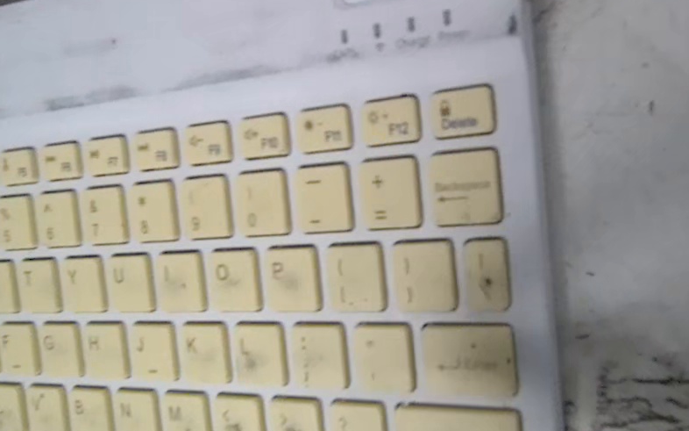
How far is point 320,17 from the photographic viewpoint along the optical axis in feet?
0.459

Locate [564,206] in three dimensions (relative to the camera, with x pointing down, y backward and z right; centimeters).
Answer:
(-0.2, -11.4, 4.5)

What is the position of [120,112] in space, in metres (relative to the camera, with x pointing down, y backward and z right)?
(-0.026, -0.175, -0.056)

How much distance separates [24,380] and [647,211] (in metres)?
0.189

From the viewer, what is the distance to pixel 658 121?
0.102 metres

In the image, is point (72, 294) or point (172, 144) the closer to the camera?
point (172, 144)

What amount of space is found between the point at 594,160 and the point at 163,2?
0.377ft

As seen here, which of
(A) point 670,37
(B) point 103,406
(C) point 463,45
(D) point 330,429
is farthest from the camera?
(B) point 103,406

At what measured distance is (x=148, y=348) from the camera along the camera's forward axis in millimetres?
178

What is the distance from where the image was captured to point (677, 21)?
9.8 centimetres

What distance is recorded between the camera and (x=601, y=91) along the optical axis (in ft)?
0.352

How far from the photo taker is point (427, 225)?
132mm

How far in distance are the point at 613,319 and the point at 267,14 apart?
10.2 cm

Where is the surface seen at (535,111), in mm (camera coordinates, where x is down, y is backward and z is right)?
(-20, -114, 39)

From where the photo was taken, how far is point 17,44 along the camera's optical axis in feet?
0.632

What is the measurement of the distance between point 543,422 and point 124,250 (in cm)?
12.1

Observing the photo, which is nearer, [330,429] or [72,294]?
[330,429]

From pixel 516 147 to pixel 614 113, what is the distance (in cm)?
2.1

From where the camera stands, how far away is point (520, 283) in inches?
4.69

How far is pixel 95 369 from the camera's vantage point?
0.189m

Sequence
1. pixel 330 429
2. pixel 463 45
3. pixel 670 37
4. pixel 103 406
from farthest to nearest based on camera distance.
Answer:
1. pixel 103 406
2. pixel 330 429
3. pixel 463 45
4. pixel 670 37

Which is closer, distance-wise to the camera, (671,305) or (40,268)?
(671,305)

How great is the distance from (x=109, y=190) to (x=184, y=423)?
0.062m
